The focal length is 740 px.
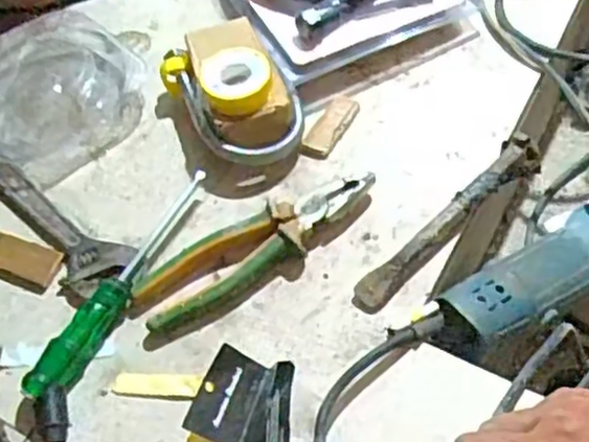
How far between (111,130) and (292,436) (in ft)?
1.027

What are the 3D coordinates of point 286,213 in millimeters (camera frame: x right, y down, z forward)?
(-5, -6, 552)

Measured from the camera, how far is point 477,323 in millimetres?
497

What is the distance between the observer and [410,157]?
59.2 cm

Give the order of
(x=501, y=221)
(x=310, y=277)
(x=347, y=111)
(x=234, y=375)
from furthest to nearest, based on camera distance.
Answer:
1. (x=501, y=221)
2. (x=347, y=111)
3. (x=310, y=277)
4. (x=234, y=375)

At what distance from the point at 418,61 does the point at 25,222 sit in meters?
0.350

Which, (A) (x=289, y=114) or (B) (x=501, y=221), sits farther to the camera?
(B) (x=501, y=221)

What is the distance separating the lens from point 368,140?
1.977 feet

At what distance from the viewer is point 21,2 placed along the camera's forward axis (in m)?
0.730

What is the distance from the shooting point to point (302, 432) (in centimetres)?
48.4

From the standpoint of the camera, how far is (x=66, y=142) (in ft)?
2.135

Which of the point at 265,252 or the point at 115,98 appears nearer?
the point at 265,252

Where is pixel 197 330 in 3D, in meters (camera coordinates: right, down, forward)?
(-0.067, 0.077, 0.539)

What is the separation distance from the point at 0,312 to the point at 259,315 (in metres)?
0.188

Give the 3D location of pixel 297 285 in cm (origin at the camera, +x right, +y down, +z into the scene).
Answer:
(0.3, 4.7, 54.7)

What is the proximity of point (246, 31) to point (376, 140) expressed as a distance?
138mm

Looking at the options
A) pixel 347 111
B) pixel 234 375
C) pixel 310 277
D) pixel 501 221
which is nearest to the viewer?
pixel 234 375

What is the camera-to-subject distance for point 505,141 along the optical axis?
575 mm

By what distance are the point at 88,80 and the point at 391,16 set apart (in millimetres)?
273

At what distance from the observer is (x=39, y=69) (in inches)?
27.18

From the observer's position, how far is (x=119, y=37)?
27.85 inches

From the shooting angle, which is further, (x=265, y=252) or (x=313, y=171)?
(x=313, y=171)

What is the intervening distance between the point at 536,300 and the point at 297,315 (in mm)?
173
